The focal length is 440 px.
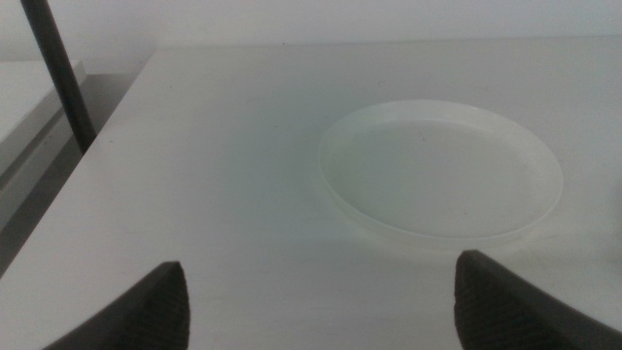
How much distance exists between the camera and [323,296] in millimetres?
274

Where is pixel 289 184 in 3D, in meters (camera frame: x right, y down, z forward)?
(-0.018, 0.008, 0.364)

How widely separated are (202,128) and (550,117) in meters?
0.345

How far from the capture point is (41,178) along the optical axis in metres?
0.491

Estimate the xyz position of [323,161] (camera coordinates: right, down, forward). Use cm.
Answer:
(1.1, -1.1, 37.7)

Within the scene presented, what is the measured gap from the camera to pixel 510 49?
1.908 ft

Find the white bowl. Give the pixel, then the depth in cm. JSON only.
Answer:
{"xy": [442, 170], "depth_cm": 37.1}

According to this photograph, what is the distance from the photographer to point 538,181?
35.0 centimetres

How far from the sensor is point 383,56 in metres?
0.574

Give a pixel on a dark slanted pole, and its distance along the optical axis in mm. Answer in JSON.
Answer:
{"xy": [58, 73], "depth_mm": 384}

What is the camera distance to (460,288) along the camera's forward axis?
0.376ft

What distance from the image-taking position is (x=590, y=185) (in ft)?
1.150

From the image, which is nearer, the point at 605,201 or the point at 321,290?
the point at 321,290

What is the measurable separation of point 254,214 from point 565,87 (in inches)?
14.86

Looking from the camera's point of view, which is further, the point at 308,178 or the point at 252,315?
the point at 308,178

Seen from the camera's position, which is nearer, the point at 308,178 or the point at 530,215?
the point at 530,215

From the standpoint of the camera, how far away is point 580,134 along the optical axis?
410 millimetres

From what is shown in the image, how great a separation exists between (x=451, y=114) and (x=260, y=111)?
19.3 centimetres

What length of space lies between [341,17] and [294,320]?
44.8 cm
